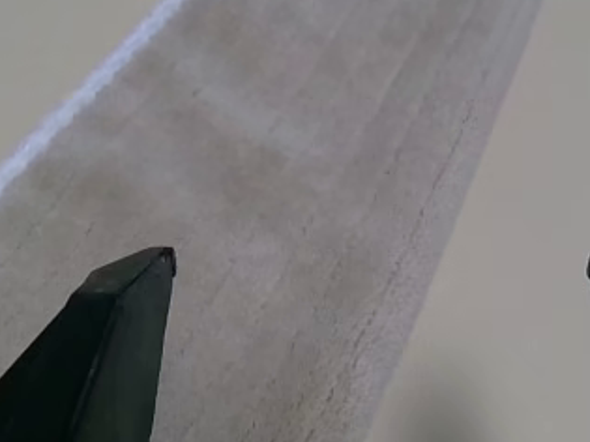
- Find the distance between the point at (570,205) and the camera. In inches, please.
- 8.3 in
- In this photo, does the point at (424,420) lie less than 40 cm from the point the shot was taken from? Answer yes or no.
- yes
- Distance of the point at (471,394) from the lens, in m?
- 0.177 m
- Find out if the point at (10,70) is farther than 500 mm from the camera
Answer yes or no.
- no
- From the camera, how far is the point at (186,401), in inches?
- 6.7 in
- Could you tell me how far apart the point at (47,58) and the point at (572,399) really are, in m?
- 0.184 m
